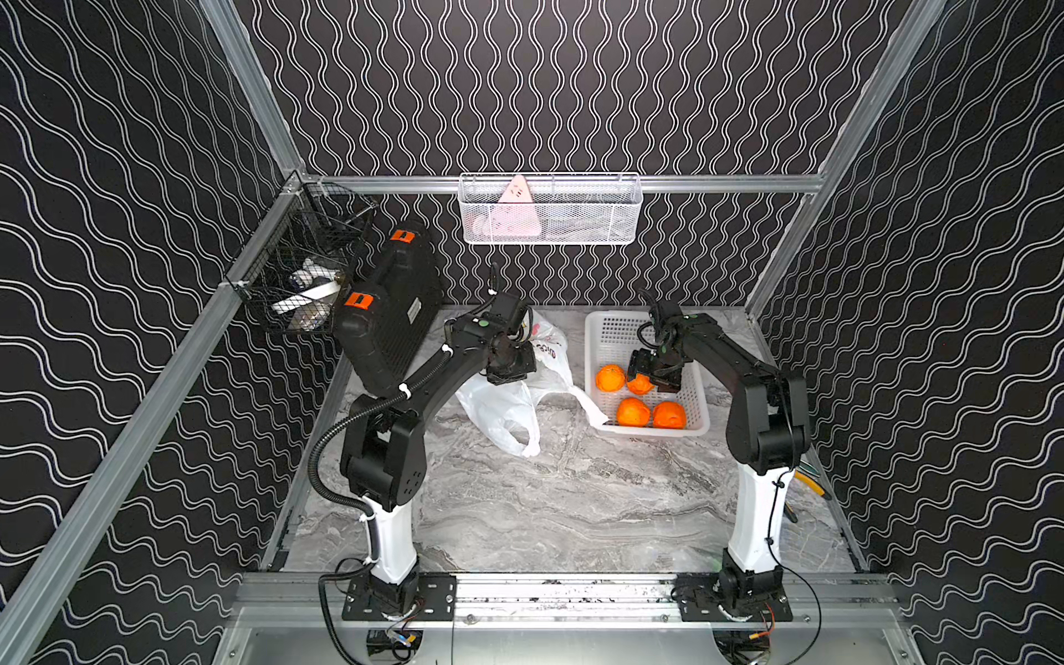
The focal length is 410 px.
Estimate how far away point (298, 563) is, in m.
0.808
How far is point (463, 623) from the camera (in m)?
0.738
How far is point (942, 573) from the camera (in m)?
0.662
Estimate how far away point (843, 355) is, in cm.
89.5
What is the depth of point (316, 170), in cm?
94.3
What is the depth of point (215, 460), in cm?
70.9
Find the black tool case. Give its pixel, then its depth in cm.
(383, 325), 89.8 cm
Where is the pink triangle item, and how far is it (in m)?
(515, 214), 0.880 m
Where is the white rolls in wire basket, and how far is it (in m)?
(315, 286), 0.764 m
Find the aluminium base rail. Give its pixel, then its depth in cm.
(480, 599), 77.1 cm
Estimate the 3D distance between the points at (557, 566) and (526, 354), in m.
0.412
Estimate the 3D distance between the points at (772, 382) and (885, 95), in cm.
66.1
